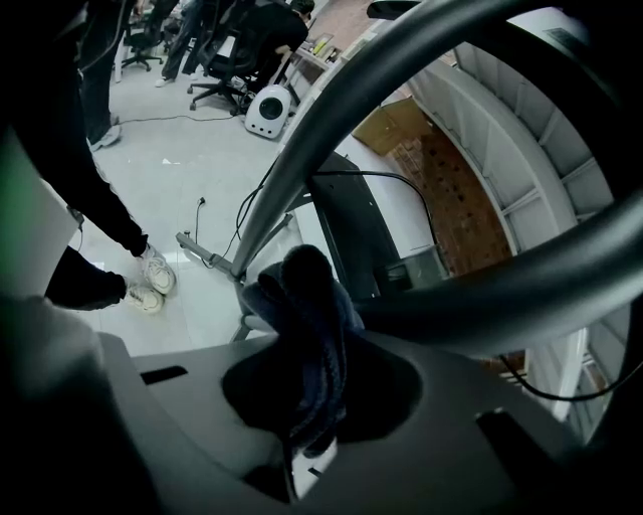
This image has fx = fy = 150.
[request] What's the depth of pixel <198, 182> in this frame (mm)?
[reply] The camera is 663 mm from pixel <198, 182>.
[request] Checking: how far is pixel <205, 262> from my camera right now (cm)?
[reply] Roughly 57.0 cm.
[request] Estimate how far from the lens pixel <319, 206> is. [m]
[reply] Depth: 0.216 m.
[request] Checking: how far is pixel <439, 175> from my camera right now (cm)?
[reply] Estimated at 75.6 cm.
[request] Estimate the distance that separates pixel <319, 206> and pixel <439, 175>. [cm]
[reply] It comes to 100.0 cm.
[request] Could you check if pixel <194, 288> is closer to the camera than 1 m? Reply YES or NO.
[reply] YES
